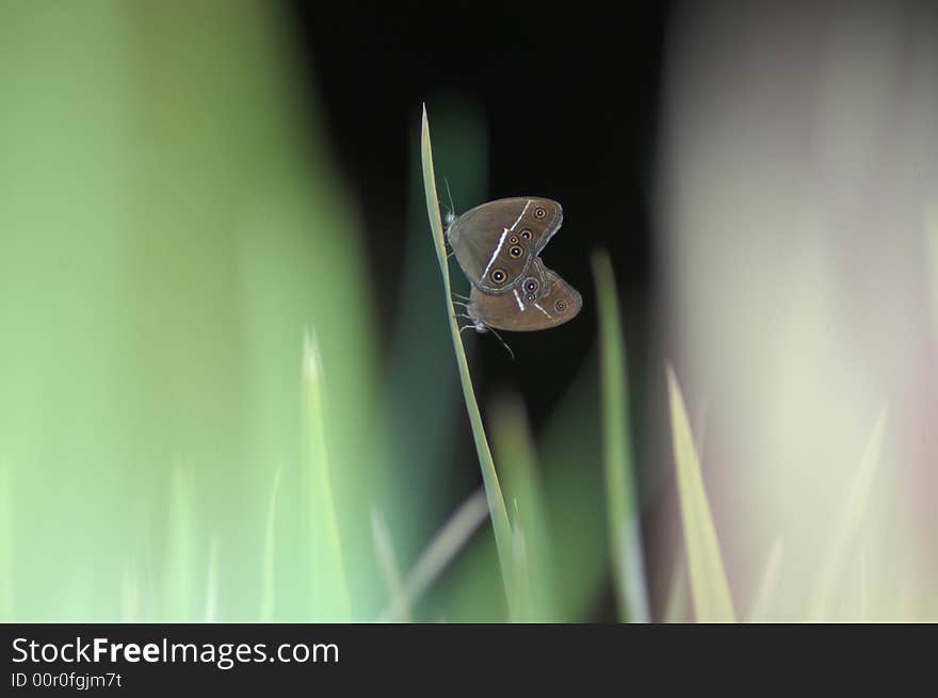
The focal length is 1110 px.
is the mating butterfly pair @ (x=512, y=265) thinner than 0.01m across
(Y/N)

N

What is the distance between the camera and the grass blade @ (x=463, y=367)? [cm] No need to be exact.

27

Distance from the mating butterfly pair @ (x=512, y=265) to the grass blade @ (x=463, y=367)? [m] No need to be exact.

0.03

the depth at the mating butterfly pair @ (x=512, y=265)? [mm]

276

